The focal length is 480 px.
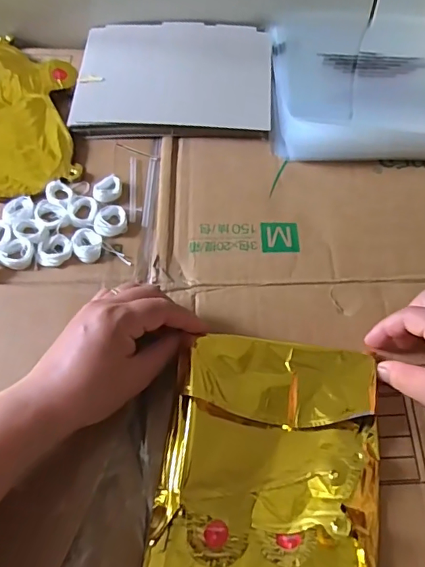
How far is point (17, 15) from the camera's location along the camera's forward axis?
0.597 m

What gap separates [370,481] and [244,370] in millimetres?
115

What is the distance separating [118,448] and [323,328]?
181mm

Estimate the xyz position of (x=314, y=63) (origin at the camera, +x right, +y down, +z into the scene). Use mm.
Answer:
(115, -248, 537)

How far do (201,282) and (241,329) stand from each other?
5.5cm

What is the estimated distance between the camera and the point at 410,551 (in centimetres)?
31.1

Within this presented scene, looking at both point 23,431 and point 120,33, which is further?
point 120,33

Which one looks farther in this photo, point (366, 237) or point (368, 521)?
point (366, 237)

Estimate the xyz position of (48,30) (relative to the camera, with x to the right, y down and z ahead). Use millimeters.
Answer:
(-204, -317, 624)

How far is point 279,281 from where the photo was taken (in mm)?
409

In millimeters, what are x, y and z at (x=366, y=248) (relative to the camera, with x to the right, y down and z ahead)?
(139, -32, 424)

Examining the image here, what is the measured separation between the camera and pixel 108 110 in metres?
0.533

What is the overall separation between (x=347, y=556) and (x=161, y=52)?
54.0 cm

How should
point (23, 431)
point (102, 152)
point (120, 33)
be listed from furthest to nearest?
point (120, 33)
point (102, 152)
point (23, 431)

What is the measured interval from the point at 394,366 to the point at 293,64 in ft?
1.180

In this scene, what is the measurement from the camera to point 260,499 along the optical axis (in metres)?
0.322

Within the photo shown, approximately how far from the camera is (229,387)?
0.340 meters

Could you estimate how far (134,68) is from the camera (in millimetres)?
561

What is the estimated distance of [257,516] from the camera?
0.318 m

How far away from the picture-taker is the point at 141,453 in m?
0.353

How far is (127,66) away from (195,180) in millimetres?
186

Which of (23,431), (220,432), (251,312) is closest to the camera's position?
(23,431)

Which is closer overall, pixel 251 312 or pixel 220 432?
pixel 220 432
